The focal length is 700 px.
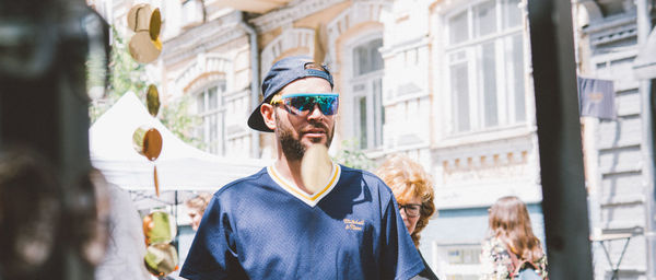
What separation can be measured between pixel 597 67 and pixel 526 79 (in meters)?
0.84

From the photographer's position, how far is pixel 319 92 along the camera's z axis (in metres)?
1.80

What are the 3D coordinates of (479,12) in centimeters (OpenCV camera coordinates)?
(196, -165, 909)

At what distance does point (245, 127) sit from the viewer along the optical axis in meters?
12.5

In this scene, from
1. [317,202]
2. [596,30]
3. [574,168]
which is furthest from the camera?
[596,30]

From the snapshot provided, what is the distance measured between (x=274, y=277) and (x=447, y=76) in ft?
26.5

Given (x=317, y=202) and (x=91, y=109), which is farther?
(x=317, y=202)

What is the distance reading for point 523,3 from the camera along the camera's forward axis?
8.28 m

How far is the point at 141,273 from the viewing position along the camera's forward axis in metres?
1.96

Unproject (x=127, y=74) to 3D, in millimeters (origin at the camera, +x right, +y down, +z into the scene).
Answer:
(-2709, -878, 9477)

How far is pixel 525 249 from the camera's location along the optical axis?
3.94 metres

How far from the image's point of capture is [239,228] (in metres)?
1.72

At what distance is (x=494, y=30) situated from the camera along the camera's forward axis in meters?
8.91

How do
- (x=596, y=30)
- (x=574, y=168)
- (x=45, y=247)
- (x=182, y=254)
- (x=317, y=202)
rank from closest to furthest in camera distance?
(x=45, y=247)
(x=574, y=168)
(x=317, y=202)
(x=596, y=30)
(x=182, y=254)

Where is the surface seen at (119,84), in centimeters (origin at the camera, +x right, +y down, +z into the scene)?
(-266, -71, 897)

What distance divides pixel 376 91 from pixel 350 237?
8.92 m

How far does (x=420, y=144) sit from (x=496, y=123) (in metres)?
1.12

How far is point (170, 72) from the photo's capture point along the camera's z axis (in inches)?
580

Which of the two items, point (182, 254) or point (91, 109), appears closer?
point (91, 109)

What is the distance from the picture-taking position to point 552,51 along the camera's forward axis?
90 cm

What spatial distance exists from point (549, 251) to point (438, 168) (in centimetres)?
857

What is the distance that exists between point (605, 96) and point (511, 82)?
1.44 metres

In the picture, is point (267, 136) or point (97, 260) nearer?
point (97, 260)
